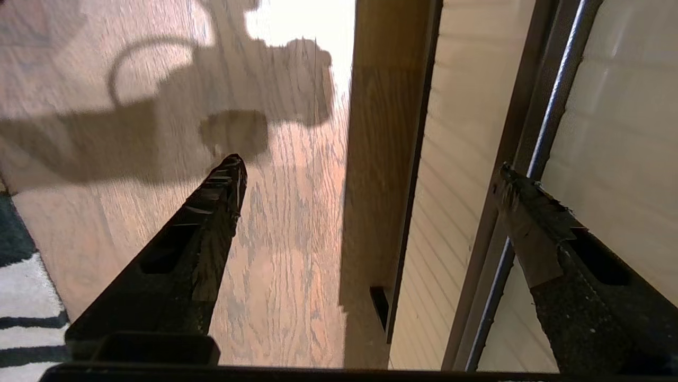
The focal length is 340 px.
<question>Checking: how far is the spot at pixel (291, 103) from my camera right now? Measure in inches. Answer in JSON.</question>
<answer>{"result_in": 15.6}</answer>
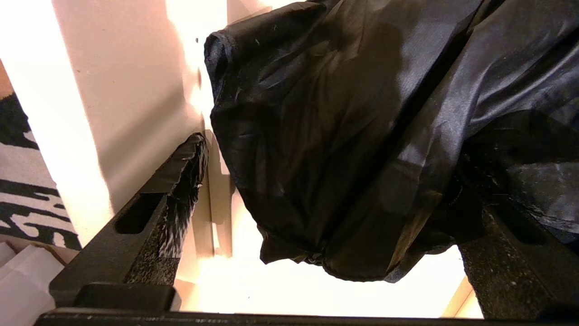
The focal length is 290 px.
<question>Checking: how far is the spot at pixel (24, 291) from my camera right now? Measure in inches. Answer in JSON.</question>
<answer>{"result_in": 30.1}</answer>
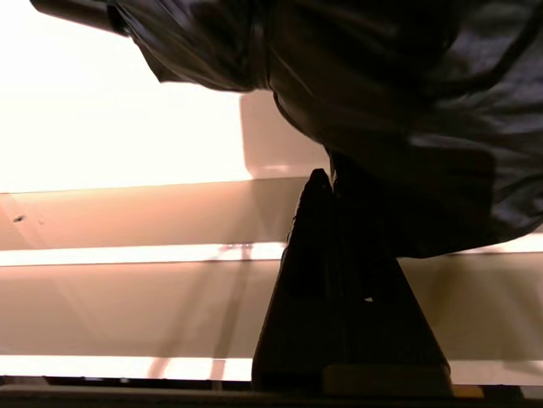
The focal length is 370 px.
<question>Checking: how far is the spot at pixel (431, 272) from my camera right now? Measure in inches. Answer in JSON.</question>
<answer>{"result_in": 6.9}</answer>
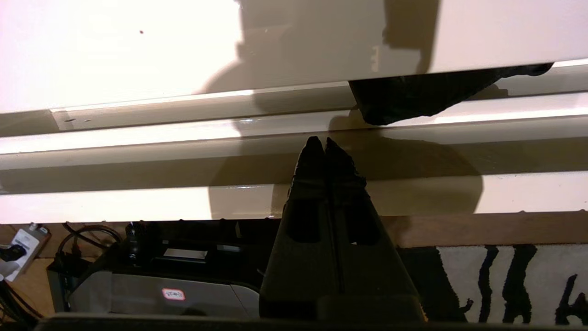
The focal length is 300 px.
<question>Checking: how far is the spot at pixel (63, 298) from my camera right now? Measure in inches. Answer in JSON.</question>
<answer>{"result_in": 27.6}</answer>
